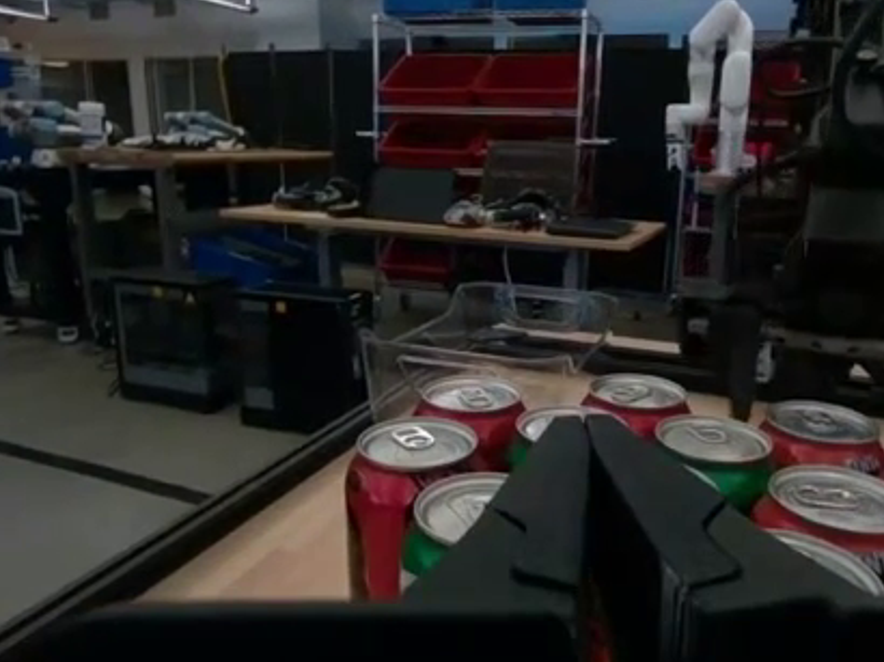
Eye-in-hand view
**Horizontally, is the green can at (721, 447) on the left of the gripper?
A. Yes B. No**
B

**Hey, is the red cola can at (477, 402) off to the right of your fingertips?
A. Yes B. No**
B

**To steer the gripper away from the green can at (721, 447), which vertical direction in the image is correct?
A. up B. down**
A

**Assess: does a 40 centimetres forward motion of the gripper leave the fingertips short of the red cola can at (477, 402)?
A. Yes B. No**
B

